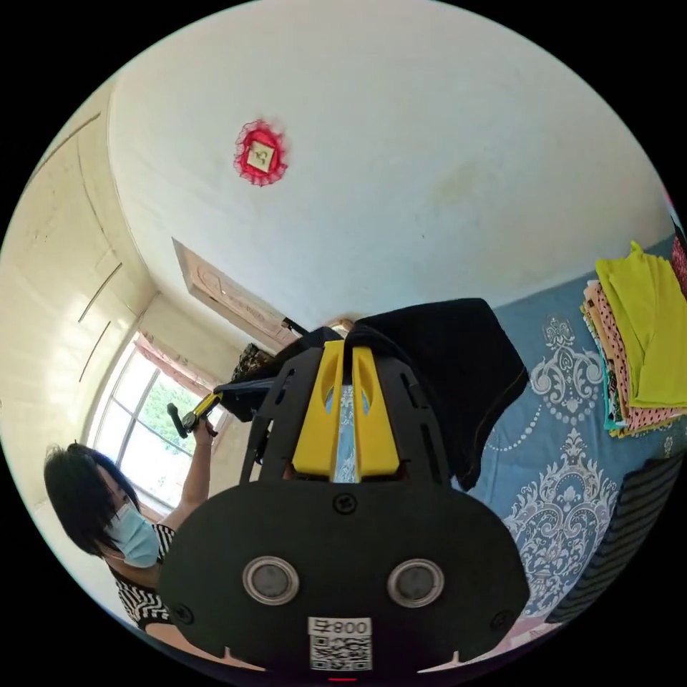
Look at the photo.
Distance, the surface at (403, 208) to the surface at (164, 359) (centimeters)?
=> approx. 378.9 centimeters
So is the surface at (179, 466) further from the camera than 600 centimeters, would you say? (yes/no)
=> no
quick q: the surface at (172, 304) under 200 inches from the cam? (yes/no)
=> yes
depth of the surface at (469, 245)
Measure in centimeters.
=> approx. 55.3 centimeters
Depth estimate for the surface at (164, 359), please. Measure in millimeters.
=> approx. 2528 millimeters
